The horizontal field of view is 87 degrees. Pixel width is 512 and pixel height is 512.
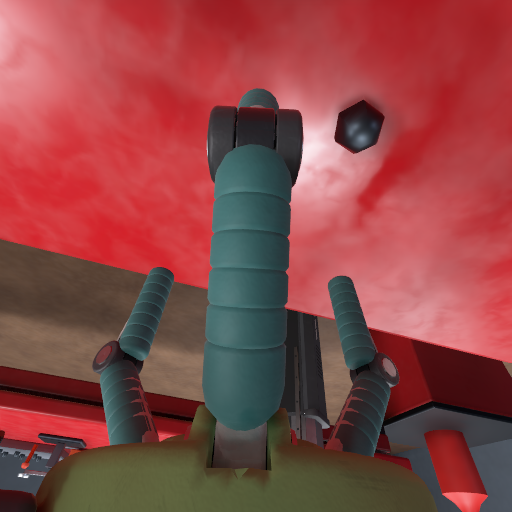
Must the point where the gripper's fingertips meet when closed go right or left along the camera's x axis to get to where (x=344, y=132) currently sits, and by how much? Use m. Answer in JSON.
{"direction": "right", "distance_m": 0.065}

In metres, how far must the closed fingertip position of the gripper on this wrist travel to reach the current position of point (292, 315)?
0.775

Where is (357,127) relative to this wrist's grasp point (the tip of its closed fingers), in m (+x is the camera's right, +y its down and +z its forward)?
(0.071, -0.080, 0.053)

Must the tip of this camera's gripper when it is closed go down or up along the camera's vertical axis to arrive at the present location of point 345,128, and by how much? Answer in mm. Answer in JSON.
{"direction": "up", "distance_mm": 82}

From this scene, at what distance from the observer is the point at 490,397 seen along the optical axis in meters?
1.301

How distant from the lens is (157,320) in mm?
130

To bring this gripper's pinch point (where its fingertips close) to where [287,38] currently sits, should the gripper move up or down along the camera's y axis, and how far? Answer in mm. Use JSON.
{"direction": "up", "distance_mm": 130}

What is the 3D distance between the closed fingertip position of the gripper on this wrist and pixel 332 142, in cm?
13.1

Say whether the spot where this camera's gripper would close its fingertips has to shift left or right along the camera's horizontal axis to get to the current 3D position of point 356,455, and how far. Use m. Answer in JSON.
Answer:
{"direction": "right", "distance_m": 0.017}

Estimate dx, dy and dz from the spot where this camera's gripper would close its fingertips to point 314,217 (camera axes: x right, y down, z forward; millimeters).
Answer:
(59, -29, 133)

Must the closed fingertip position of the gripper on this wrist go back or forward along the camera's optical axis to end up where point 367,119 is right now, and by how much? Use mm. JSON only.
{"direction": "forward", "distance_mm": 50}

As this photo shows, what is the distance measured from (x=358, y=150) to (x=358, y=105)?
0.097 ft

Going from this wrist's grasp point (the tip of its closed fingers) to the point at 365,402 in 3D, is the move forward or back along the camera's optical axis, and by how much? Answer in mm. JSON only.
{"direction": "back", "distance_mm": 34}

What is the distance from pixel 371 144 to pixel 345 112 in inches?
1.16

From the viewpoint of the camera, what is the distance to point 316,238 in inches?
11.17

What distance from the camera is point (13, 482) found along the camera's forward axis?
422.6cm

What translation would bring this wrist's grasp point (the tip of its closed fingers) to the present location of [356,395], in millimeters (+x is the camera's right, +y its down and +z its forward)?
(40, 62, -30)

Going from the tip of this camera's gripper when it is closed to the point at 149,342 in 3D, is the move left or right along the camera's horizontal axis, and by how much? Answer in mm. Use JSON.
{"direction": "left", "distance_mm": 47}

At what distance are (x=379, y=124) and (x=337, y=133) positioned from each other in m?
0.029

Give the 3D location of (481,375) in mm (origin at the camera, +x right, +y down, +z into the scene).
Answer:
(1155, 612, 1380)
